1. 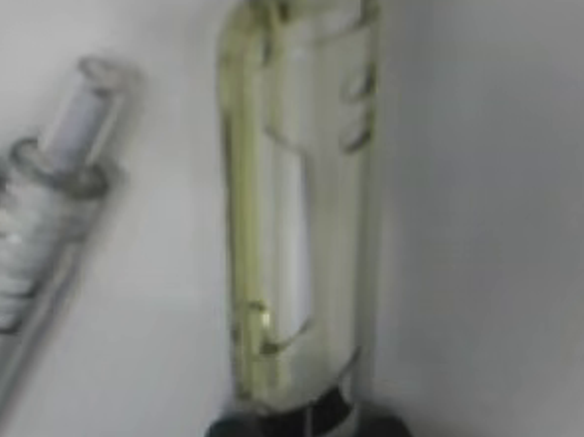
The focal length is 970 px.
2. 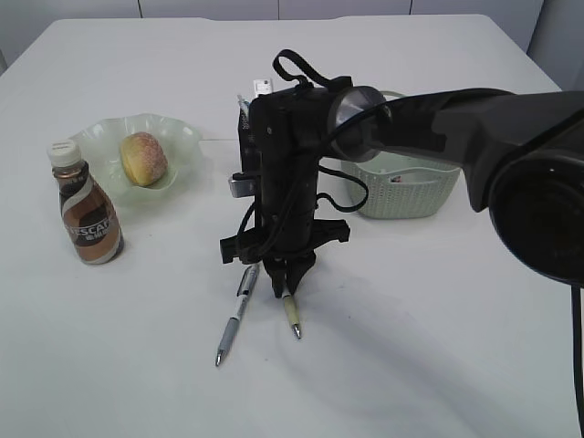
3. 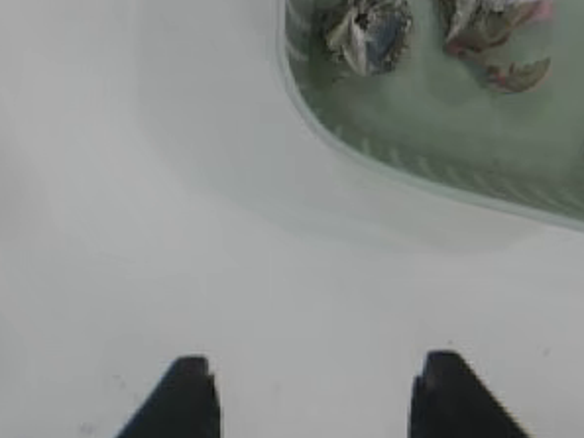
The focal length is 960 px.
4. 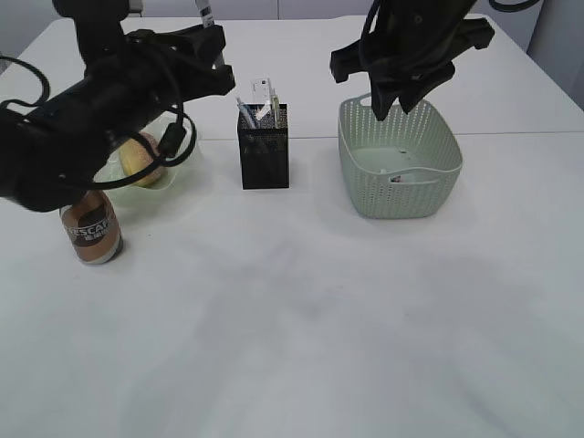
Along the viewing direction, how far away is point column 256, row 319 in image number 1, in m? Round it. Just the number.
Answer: 0.10
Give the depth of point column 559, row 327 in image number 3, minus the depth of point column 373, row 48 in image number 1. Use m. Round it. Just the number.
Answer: 0.24
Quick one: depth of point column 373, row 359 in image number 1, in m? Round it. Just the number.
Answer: 0.11
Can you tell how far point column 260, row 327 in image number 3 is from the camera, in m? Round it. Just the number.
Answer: 0.33
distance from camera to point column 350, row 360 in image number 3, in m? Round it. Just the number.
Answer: 0.33
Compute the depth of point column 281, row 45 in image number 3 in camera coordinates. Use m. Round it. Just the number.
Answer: 0.24
